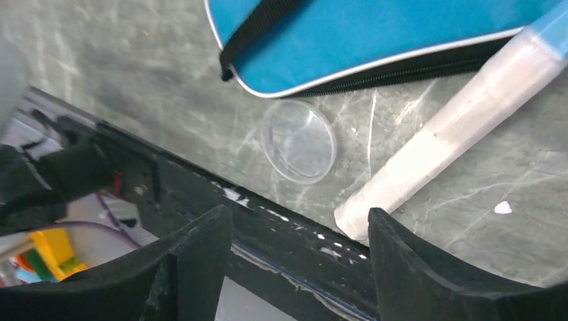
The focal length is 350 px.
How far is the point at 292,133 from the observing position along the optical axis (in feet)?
0.889

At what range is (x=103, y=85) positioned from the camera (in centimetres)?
41.0

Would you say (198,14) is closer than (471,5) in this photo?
No

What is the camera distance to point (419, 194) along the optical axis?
0.740 ft

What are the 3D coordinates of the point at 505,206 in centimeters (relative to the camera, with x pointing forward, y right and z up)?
(19.4, 13.1, -2.7)

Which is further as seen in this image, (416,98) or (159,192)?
(159,192)

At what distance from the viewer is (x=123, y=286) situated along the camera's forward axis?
0.067 metres

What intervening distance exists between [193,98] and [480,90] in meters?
0.244

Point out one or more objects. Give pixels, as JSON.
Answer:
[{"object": "clear round lid", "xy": [298, 141]}]

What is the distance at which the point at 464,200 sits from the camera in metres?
0.208

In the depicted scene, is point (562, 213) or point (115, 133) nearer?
point (562, 213)

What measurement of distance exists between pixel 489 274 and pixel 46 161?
0.442 meters

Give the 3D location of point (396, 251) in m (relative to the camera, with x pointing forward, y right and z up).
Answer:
(0.092, 0.031, -0.025)

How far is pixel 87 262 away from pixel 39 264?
176 millimetres

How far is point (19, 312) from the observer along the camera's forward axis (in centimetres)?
4.7

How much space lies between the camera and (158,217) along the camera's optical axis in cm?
43.8

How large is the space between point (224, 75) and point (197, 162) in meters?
0.130

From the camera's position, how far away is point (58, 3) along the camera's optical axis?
401 millimetres
